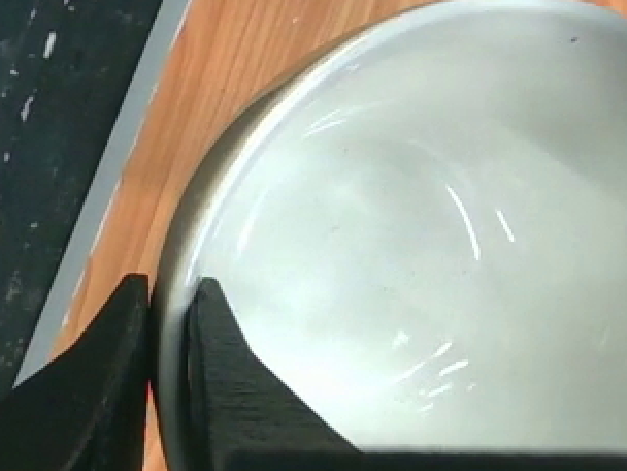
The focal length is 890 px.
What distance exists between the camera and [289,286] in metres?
0.175

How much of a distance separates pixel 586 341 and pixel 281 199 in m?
0.072

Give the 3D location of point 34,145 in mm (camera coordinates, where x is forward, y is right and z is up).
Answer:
(255, -83, 27)

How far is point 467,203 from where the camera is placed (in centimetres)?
18.3

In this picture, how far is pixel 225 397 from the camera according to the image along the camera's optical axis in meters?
0.093

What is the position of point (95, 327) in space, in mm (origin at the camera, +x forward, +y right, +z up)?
(117, -29, -12)

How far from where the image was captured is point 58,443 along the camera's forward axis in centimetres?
7.9

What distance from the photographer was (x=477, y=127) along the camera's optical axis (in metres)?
0.170

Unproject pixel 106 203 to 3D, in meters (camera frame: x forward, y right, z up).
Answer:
(0.275, -0.066, 0.010)

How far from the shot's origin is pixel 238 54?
0.918 feet

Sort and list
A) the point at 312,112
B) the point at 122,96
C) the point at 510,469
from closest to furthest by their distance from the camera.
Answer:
the point at 510,469
the point at 312,112
the point at 122,96

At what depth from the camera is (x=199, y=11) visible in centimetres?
26.7

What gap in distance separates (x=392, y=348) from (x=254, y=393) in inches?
3.90

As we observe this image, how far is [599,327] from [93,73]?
0.510 ft

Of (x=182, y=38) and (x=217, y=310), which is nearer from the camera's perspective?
(x=217, y=310)

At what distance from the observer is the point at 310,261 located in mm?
176

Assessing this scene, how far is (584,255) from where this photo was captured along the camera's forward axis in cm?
18.6

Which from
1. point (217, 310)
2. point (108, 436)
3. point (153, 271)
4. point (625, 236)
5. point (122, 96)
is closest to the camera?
point (108, 436)

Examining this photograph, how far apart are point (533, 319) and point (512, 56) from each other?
63 mm

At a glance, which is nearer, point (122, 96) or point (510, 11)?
point (510, 11)

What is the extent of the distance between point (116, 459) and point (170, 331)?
1.82 inches

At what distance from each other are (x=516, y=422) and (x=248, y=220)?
7.5 cm

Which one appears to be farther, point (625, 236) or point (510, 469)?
point (625, 236)
